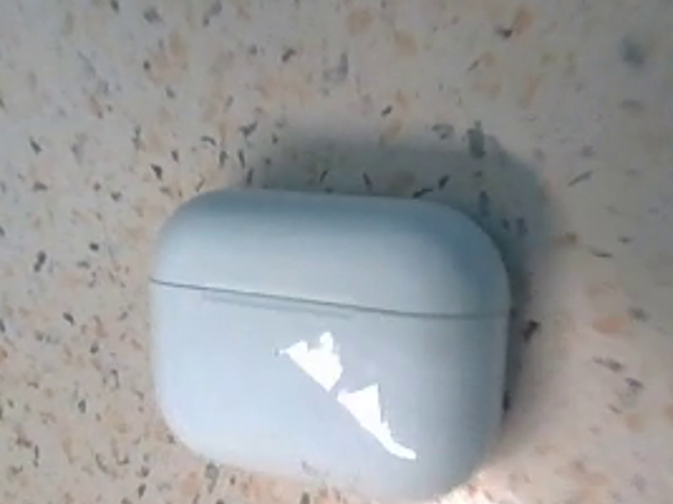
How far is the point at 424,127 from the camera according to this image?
0.154 meters

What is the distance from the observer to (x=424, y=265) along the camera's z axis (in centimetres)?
13.5

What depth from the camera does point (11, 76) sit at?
0.673 feet

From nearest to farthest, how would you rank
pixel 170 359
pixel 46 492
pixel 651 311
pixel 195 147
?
pixel 651 311, pixel 170 359, pixel 195 147, pixel 46 492

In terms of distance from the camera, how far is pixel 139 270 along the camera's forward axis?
0.622 ft

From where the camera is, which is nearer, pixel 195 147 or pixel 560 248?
pixel 560 248

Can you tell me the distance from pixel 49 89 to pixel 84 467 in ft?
0.237

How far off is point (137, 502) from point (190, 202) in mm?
67

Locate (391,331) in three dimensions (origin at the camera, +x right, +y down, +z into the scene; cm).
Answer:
(0.8, 1.1, 13.5)

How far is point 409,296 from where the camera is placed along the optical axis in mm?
135

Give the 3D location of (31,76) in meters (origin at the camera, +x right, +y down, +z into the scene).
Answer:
(-0.056, -0.032, 0.202)

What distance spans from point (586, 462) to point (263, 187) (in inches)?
2.80

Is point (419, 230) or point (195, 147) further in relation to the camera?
point (195, 147)

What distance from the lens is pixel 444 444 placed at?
0.450 feet

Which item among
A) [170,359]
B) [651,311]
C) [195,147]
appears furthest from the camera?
[195,147]

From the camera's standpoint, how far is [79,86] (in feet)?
0.640

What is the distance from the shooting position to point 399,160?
0.157 m

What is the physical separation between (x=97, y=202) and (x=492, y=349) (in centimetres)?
8.9

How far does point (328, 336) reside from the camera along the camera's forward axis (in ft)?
0.460

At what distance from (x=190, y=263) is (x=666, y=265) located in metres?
0.070

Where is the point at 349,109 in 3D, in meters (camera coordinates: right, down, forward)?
(0.003, -0.022, 0.162)

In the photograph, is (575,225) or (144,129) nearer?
(575,225)

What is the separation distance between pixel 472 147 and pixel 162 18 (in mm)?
64
